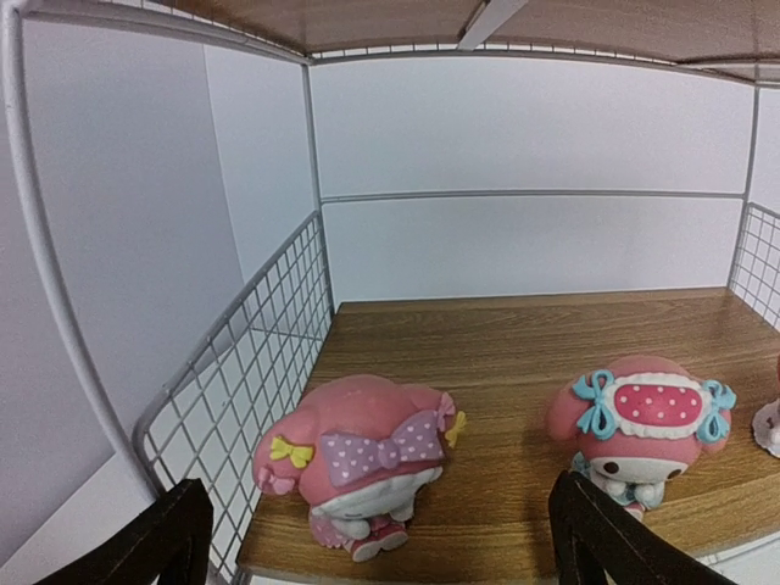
To guard the bottom tier against a sideways collision with the pink toy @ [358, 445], on which side of the bottom tier should a bumper go, left or right?
left

If the gripper traveled in a straight line from the camera to each object, which trip would be longer, the bottom tier or the pink toy?
the bottom tier

If the pink toy and the bottom tier swapped places, would the pink toy look bigger to the camera afterward?
no

A box must be placed so both the pink toy and the bottom tier are to its right in the image. Which one should it sit just beside, the pink toy or the bottom tier?
the pink toy

